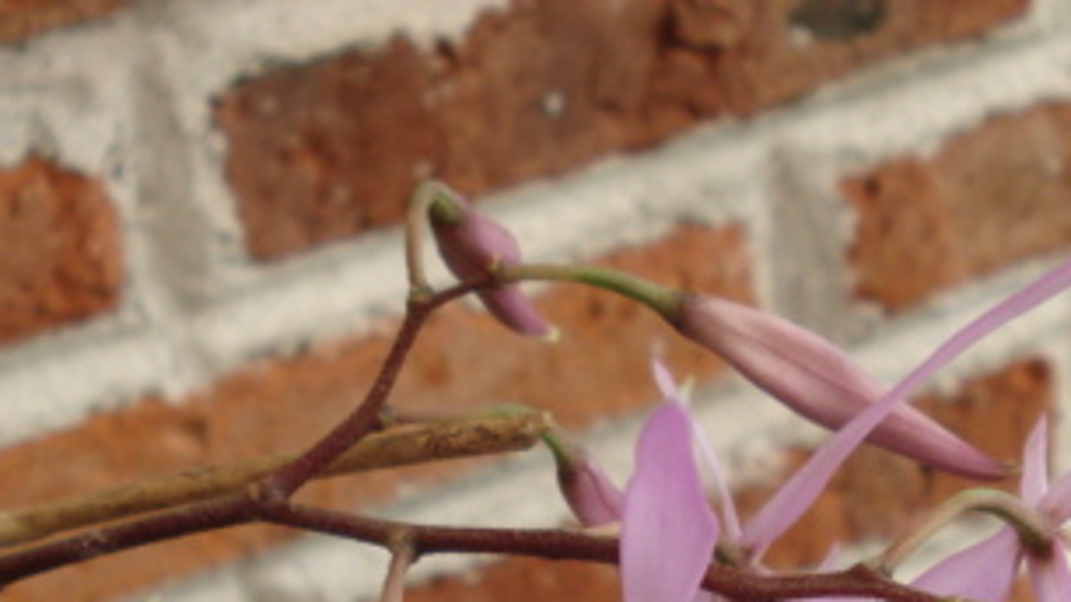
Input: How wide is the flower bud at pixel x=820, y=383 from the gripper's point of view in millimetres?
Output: Around 10 millimeters
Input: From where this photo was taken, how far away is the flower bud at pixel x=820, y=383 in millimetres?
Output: Around 420 millimeters
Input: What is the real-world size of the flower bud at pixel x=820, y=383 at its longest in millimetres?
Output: Around 50 millimeters
